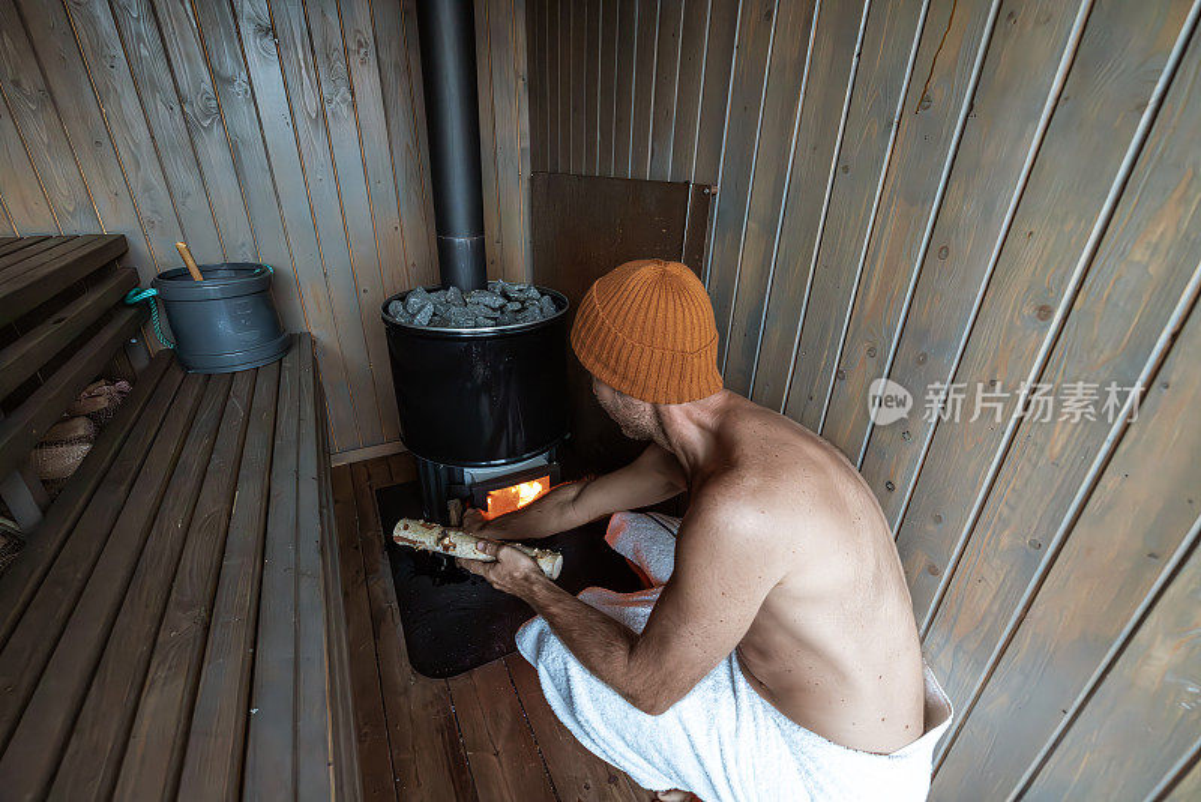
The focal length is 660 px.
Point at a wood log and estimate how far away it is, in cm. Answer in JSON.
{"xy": [466, 544], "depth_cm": 103.6}
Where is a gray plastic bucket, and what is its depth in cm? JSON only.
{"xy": [222, 317], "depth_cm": 138.4}
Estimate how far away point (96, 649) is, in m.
0.69
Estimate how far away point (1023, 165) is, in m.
0.68
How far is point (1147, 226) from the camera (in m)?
0.61
